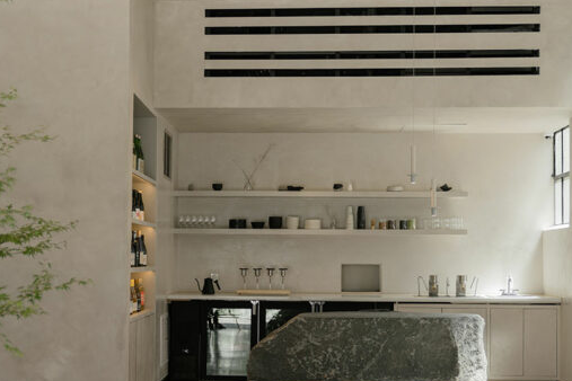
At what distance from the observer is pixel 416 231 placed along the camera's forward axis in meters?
8.39

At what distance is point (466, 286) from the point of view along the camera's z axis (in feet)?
28.5

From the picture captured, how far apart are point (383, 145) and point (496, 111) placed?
1.66 meters

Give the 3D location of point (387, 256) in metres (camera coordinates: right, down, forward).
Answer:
(1.12, 0.73, 8.81)

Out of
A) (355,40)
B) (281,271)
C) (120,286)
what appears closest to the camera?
(120,286)

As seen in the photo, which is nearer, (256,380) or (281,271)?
(256,380)

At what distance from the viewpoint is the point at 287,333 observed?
20.5 ft

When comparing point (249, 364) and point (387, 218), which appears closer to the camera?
point (249, 364)

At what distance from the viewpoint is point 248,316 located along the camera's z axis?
26.0 feet

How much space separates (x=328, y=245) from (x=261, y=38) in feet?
8.39

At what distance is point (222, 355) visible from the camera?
7902 mm

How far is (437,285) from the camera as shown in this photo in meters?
8.32

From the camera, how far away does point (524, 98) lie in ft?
24.0

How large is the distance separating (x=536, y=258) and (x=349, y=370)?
3.38 m

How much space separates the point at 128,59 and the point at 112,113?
44 centimetres

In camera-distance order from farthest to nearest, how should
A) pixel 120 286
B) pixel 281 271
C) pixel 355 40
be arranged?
1. pixel 281 271
2. pixel 355 40
3. pixel 120 286

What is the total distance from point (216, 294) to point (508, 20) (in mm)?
3847

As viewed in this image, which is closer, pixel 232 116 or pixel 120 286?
pixel 120 286

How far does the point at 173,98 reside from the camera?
24.1 feet

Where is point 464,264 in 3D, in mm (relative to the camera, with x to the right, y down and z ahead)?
(1940, 807, 8740)

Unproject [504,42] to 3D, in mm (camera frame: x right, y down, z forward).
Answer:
(1964, -1328, 7319)

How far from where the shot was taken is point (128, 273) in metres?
6.03

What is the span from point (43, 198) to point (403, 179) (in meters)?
4.18
